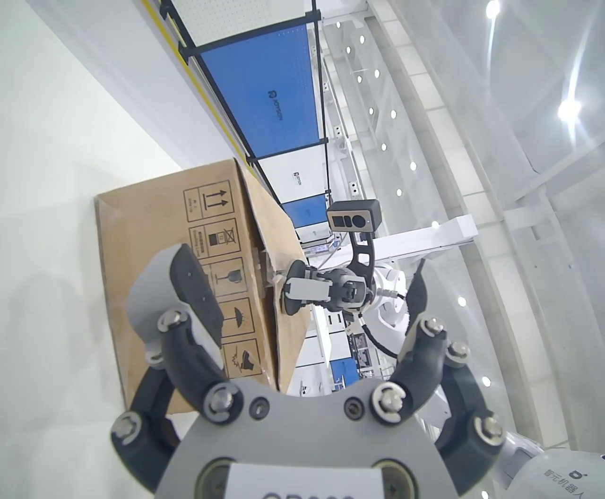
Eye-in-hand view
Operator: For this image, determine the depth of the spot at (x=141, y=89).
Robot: around 1.20 meters
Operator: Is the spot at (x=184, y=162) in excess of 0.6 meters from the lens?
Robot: yep
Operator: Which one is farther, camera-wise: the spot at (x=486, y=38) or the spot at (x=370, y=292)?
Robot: the spot at (x=486, y=38)
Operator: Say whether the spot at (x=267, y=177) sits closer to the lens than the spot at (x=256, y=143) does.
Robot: nope
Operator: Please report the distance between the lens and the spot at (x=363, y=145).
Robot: around 6.84 meters
